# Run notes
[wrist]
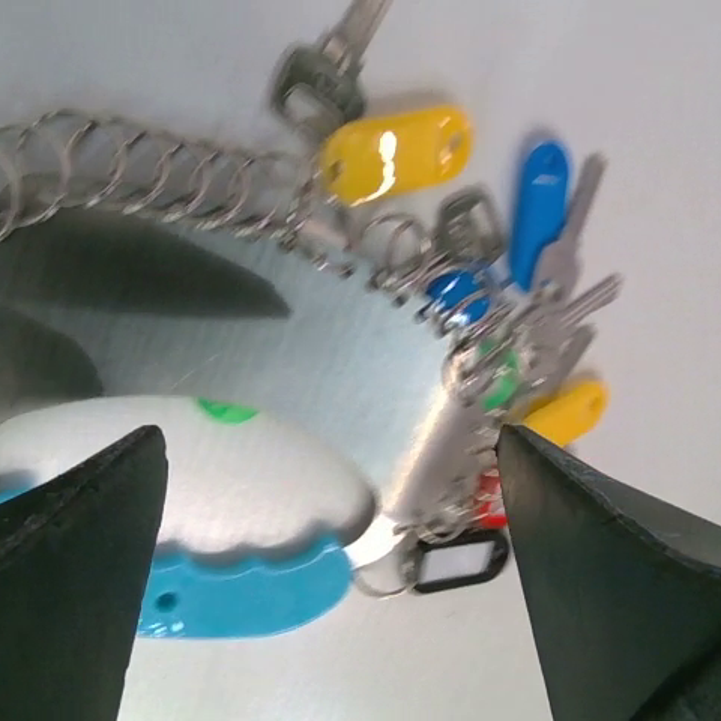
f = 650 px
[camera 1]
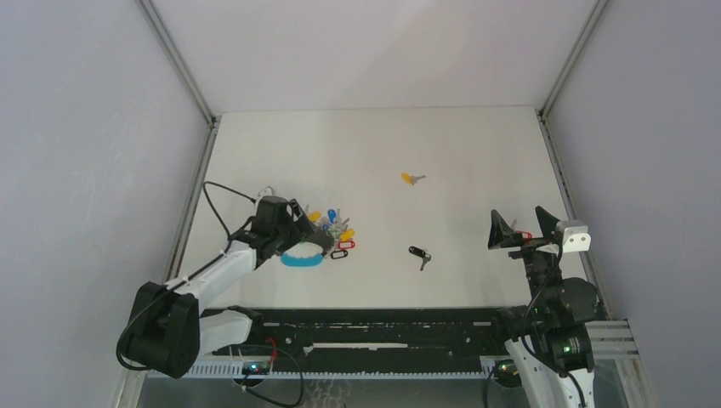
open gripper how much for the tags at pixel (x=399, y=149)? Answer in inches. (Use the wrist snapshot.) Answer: 0.8 inches
